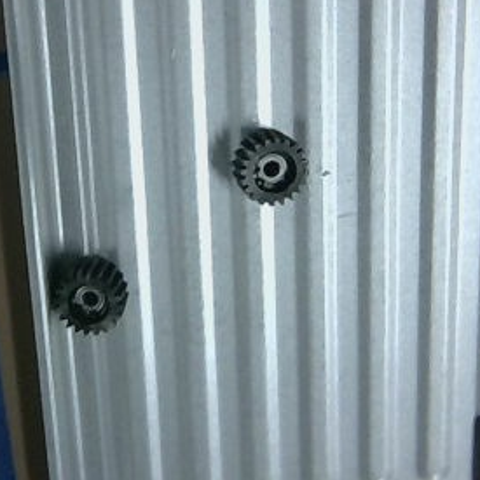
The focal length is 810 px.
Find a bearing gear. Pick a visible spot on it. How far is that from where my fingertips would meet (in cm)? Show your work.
Where the fingertips would meet: pixel (220, 439), depth ≈ 16.0 cm
Bearing gear: pixel (271, 164), depth ≈ 24.8 cm
Ahead = object depth - fingertip depth = 24.8 - 16.0 = 8.8 cm
Right of the fingertips ≈ 2.2 cm
Down from the fingertips ≈ -5.2 cm
Total distance = √(ahead² + right² + down²) = √(8.8² + 2.2² + (-5.2)²) = 10.5 cm
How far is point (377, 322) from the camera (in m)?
0.27
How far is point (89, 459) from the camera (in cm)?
27.1
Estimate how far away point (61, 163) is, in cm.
24.9
